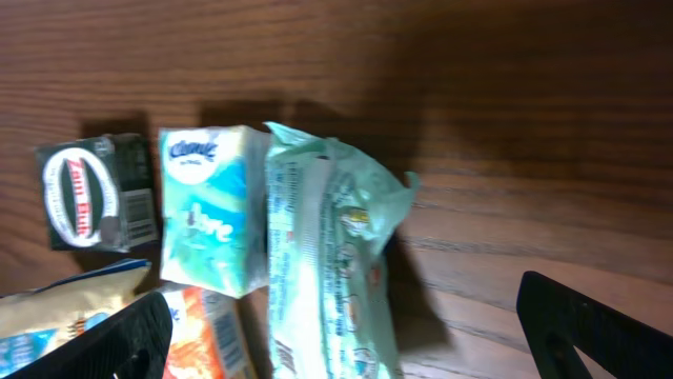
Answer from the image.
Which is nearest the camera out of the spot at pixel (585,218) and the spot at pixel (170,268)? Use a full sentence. Measured from the camera, the closer of the spot at pixel (585,218) and the spot at pixel (170,268) is the spot at pixel (585,218).
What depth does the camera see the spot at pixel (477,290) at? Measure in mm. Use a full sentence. The depth of the spot at pixel (477,290) is 143mm.
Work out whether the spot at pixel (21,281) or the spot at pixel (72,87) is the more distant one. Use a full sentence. Looking at the spot at pixel (21,281) and the spot at pixel (72,87), the one further back is the spot at pixel (21,281).
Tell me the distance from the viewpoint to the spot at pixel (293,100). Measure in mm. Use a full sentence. The spot at pixel (293,100) sits 164mm from the camera.
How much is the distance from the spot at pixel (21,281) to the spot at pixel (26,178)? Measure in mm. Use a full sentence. The straight-line distance between the spot at pixel (21,281) and the spot at pixel (26,178) is 81mm.
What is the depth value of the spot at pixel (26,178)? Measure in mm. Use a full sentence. As far as I can tell, the spot at pixel (26,178) is 241mm from the camera.
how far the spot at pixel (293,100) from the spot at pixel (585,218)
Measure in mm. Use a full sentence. The straight-line distance between the spot at pixel (293,100) and the spot at pixel (585,218) is 131mm.
